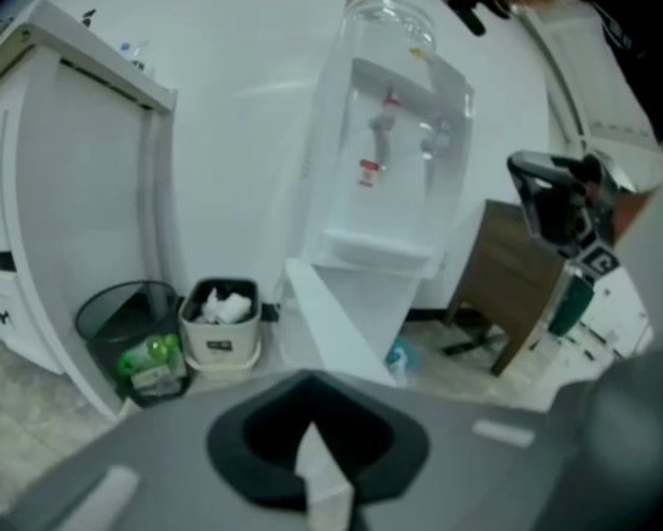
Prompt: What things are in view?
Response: In view are a white water dispenser, a black bin with green bottles, a light-coloured bin with crumpled white waste, white cabinets, a brown wooden piece of furniture and part of a grey gripper.

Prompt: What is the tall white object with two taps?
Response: It is a water dispenser.

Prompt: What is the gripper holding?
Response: A pale pointed piece shows in front of its dark opening, but it's unclear whether that is being held or is part of the gripper.

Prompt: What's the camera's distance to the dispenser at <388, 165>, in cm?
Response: 31.4 cm

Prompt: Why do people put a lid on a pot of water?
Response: A lid traps heat and steam, so the water boils faster.

